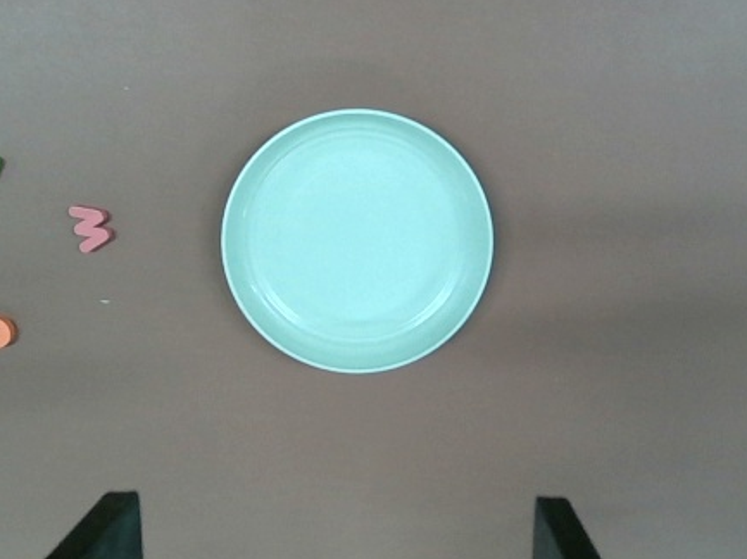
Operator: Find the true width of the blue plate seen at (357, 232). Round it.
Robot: 20 cm
